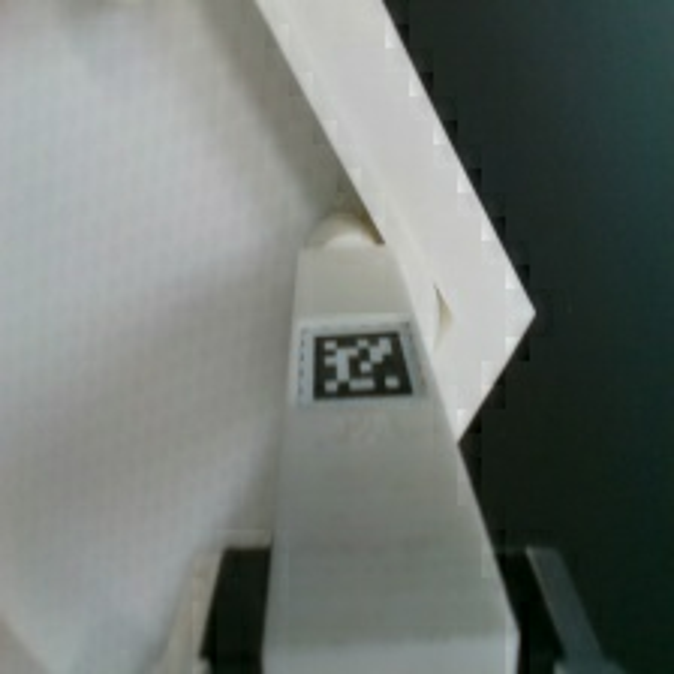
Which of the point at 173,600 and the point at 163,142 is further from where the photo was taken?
the point at 173,600

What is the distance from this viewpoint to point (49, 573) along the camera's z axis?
7.67 inches

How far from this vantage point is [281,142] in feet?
0.568

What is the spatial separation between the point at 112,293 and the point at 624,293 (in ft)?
0.658

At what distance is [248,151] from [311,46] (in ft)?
0.132

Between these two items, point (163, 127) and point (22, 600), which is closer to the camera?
point (163, 127)

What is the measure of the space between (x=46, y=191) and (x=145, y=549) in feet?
0.283

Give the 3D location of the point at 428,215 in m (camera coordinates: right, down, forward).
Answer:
(0.028, -0.021, 0.155)

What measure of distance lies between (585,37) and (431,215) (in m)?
0.075

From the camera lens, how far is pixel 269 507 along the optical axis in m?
0.197

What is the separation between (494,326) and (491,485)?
0.188ft

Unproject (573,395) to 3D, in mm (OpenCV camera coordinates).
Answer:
(97, 15, 200)

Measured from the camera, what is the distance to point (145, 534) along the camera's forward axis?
19.5cm

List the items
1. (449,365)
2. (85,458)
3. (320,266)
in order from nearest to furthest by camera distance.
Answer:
1. (320,266)
2. (449,365)
3. (85,458)

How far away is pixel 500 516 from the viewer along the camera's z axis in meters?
0.207

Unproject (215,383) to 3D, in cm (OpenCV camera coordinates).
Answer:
(-5.0, 1.1, 18.7)

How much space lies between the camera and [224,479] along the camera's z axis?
19.4 cm

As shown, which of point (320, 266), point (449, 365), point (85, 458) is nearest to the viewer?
point (320, 266)

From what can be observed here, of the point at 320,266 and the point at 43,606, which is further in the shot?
the point at 43,606

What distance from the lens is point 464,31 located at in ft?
0.566

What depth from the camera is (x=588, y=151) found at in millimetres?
183

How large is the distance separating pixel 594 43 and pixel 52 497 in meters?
0.230

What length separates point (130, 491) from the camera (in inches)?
7.54
